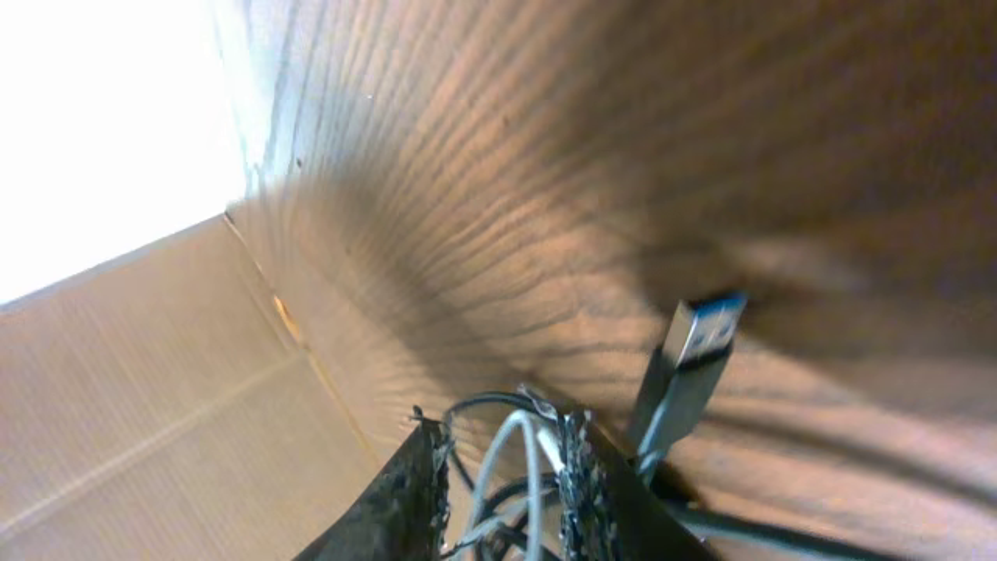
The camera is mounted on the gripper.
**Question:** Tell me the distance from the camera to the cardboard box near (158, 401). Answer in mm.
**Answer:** 592 mm

